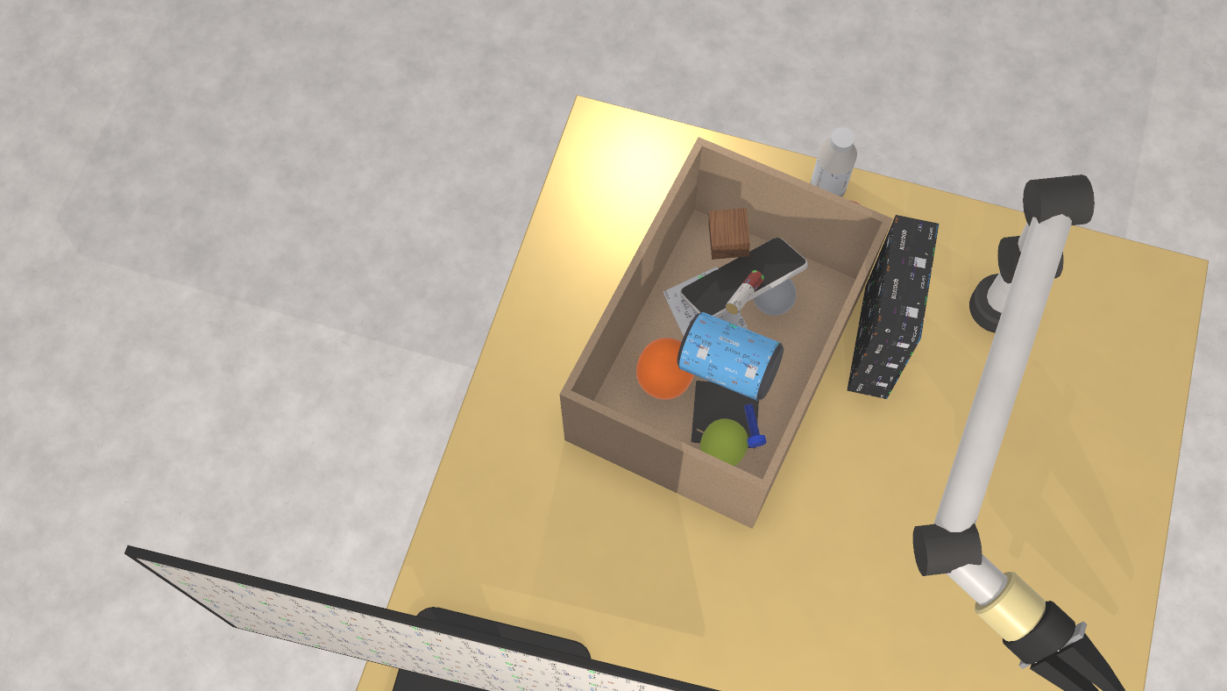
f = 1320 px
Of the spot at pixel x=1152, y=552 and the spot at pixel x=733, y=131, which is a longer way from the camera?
spot at pixel x=733, y=131
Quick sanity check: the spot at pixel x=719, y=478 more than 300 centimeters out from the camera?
no
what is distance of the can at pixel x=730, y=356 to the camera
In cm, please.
154
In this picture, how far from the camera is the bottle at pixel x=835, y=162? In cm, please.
171
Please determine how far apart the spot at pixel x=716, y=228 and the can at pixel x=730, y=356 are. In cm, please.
18
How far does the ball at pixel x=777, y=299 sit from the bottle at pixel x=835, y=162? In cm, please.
20
